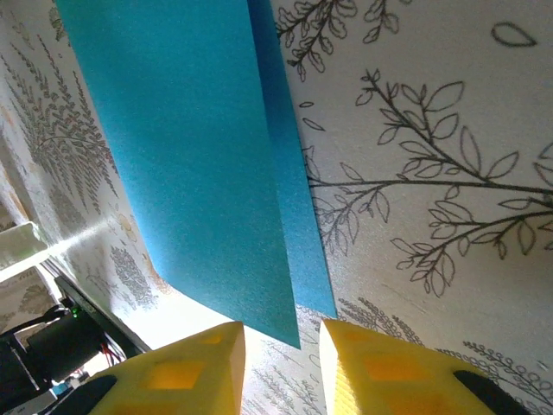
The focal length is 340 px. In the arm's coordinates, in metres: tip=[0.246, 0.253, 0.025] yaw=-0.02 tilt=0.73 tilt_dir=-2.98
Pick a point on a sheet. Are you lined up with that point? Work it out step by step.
Sheet: pixel (190, 147)
Where the gripper would land if lowered straight down: (315, 303)
Offset right in the picture: about -0.047 m
Offset up in the picture: about 0.040 m
Picture right, in the arm's axes = (cos(yaw), sin(yaw)) = (cos(-0.02), sin(-0.02)) = (1.000, -0.020)
Picture up, in the arm's axes = (-sin(yaw), cos(yaw)) = (0.020, 1.000)
Move = offset right * picture right + offset up * picture up = -0.047 * (1.000, -0.020) + 0.040 * (0.020, 1.000) = (-0.046, 0.041) m
New position = tip + move = (0.246, 0.253) + (-0.046, 0.041) = (0.200, 0.294) m
Distance to move = sqrt((-0.046)^2 + 0.041^2) = 0.062 m
Lined up (within 0.02 m)? 0.062 >= 0.02, so no
